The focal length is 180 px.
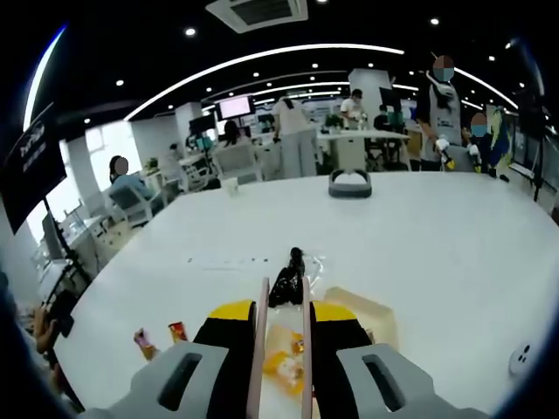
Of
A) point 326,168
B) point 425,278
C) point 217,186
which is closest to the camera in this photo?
point 425,278

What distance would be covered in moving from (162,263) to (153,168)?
3.57 m

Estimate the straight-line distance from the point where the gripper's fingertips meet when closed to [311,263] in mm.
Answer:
295

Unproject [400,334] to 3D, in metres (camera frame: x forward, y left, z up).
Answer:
(0.213, -0.196, -0.194)

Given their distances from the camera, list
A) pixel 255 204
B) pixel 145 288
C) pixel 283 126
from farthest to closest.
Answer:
pixel 283 126
pixel 255 204
pixel 145 288

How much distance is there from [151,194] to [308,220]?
184.8 centimetres

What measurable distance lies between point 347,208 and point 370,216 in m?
0.10

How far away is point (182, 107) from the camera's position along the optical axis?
4.65 m

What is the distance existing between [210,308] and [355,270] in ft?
1.04

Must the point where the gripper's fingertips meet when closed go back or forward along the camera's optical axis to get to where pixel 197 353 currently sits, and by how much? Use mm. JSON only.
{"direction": "back", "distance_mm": 77}

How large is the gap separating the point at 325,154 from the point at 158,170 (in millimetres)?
3082

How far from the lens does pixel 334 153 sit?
255.7cm

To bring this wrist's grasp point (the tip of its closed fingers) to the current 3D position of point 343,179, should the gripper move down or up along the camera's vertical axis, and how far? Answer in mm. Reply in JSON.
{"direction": "up", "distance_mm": 201}

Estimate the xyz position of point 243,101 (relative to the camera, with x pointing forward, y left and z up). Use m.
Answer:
(2.396, 0.580, 1.752)

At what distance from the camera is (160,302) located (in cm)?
35.0

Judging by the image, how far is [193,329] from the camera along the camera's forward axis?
28.7cm

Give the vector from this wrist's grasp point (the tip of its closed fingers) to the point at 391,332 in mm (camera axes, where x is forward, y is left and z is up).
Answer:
(79, -157, -121)

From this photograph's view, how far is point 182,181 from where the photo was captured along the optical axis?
228.0 cm

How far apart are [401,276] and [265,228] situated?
40.9 cm

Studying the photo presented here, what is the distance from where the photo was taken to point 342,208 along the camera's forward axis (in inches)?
23.90

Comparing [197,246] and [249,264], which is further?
[197,246]

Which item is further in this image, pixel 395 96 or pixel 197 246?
pixel 395 96

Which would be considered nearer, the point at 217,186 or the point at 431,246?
the point at 431,246

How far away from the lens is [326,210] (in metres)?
0.61

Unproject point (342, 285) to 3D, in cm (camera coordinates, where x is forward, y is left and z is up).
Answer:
(34.0, -12.2, -13.6)

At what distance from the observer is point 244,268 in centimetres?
43.3

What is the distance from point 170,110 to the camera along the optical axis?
15.270 ft
